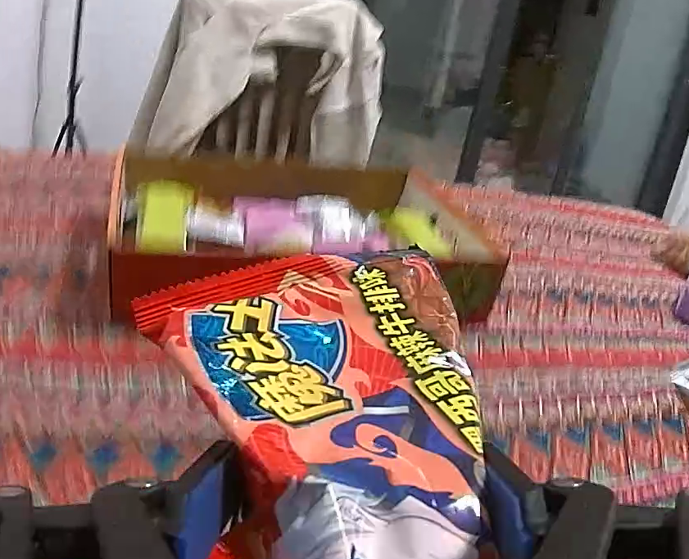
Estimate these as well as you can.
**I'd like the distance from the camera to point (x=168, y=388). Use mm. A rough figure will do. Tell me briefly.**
Estimated at 378 millimetres.

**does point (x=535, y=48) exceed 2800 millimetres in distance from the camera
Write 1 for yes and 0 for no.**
1

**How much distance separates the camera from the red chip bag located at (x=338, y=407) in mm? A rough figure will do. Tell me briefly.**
131 millimetres from the camera.

